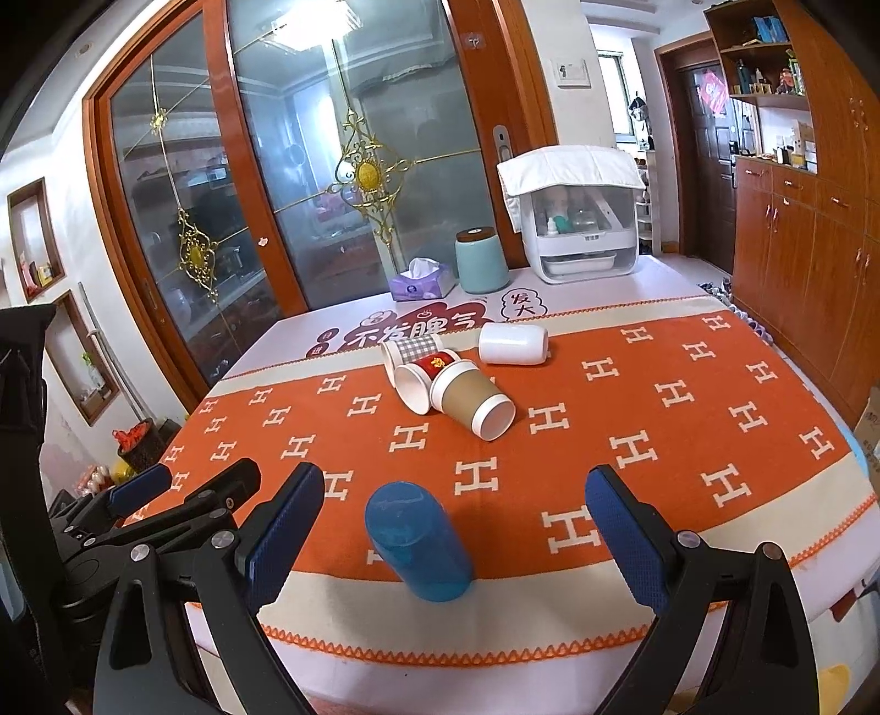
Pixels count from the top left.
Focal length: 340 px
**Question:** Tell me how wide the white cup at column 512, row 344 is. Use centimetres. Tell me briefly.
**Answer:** Just about 5.9 centimetres.

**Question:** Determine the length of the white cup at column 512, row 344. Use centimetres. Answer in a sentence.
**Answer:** It measures roughly 10.0 centimetres.

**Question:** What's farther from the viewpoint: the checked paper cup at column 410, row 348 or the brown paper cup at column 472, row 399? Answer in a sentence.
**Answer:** That would be the checked paper cup.

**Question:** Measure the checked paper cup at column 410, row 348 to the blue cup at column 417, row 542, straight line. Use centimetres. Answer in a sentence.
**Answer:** They're about 33.4 centimetres apart.

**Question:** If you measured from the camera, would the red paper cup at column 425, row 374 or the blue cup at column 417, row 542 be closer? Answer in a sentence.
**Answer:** The closer one is the blue cup.

